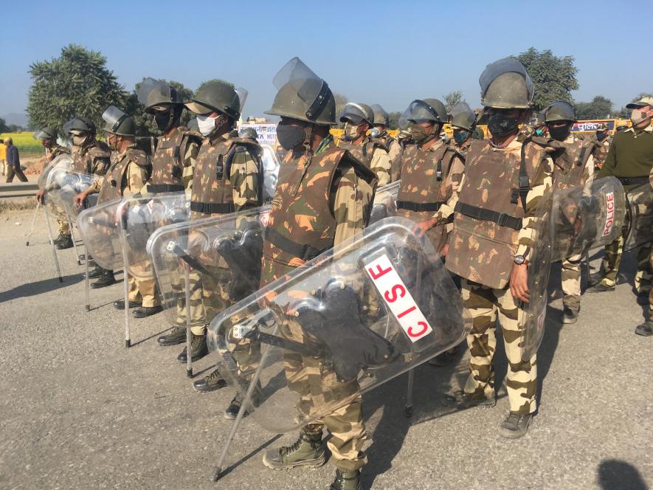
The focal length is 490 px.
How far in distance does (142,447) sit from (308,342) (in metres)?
1.71

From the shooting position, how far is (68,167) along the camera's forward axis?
7789mm

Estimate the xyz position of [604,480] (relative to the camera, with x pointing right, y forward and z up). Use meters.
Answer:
(1.65, 2.91, -1.40)

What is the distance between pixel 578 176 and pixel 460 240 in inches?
116

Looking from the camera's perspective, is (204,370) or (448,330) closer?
(448,330)

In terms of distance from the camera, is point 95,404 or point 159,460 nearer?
point 159,460

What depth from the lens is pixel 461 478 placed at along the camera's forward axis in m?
2.97

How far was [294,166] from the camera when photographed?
2.82 m

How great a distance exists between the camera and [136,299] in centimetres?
630

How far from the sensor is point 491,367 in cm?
377

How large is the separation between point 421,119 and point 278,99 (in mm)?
2328

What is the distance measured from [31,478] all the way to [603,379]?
4316mm

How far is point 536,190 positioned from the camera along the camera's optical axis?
10.2ft

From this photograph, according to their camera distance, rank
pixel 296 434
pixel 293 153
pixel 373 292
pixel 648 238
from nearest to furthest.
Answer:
pixel 373 292 → pixel 293 153 → pixel 296 434 → pixel 648 238

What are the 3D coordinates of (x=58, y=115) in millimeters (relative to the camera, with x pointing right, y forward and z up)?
(-12459, 22812, 6023)

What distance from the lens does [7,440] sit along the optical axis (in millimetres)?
3496

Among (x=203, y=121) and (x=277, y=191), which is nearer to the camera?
(x=277, y=191)

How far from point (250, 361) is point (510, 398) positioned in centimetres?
191

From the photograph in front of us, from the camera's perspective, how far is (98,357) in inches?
190

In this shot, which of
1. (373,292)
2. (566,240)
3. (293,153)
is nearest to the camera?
(373,292)

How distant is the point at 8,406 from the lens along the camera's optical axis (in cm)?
396

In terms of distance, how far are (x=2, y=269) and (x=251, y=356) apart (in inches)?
286

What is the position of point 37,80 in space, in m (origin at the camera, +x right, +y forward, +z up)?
(-13.89, 23.55, 7.92)
